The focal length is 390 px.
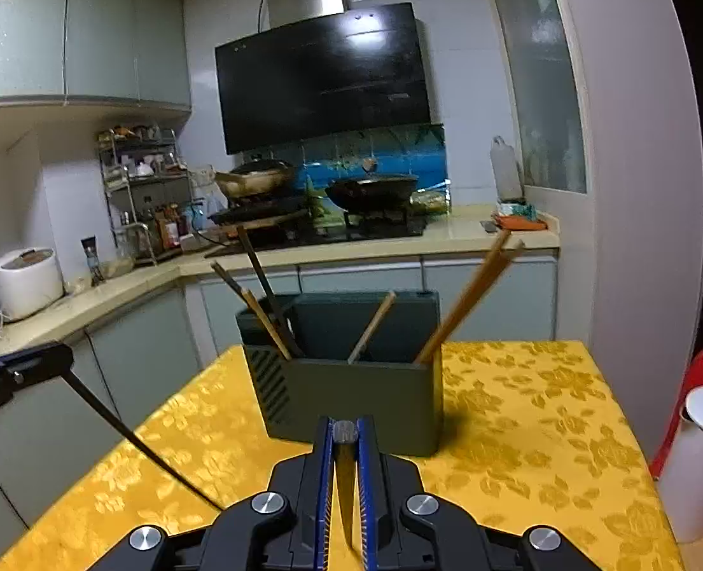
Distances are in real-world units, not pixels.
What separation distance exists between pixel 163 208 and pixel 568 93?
5.073 ft

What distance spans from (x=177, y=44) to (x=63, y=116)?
2.417 ft

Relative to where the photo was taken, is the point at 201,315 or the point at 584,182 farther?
the point at 201,315

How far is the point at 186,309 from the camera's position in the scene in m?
1.292

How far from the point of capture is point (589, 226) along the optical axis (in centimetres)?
72.2

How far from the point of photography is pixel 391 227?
4.177 feet

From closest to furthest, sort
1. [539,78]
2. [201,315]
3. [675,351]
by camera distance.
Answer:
[675,351] → [539,78] → [201,315]

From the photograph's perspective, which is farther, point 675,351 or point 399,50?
point 399,50

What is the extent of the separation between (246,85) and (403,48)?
25.25 inches

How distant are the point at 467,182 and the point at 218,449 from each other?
1391 millimetres

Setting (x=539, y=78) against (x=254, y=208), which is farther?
(x=254, y=208)

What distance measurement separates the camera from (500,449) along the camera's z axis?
374 millimetres

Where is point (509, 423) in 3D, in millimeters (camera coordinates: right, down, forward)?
(187, 158, 413)

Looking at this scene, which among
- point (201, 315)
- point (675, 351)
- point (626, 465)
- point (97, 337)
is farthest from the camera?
point (201, 315)

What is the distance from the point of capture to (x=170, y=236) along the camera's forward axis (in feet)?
4.973

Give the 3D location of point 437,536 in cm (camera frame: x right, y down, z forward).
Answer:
(1.6, 4.6, 6.1)

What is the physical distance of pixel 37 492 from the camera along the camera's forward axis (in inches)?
23.22

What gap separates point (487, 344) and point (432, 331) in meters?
0.285

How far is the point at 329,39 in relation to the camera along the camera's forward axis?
1.324 meters

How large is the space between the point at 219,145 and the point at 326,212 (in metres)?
0.606

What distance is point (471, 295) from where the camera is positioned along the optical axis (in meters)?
0.308

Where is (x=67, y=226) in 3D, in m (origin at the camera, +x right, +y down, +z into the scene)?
(-1.033, -0.251, 1.155)

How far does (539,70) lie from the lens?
93.2cm
